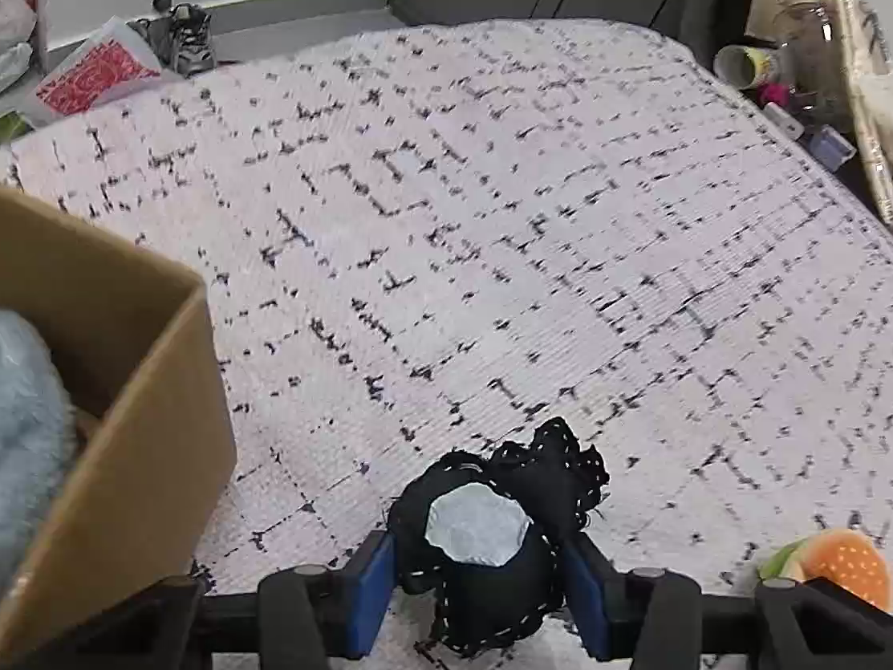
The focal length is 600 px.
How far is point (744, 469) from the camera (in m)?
0.249
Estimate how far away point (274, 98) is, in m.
0.280
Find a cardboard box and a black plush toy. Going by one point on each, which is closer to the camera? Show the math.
Cardboard box: pixel (155, 510), depth ≈ 11.6 cm
Black plush toy: pixel (480, 528), depth ≈ 14.1 cm
Comparison: 11.6 < 14.1
Answer: cardboard box
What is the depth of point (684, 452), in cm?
24.3
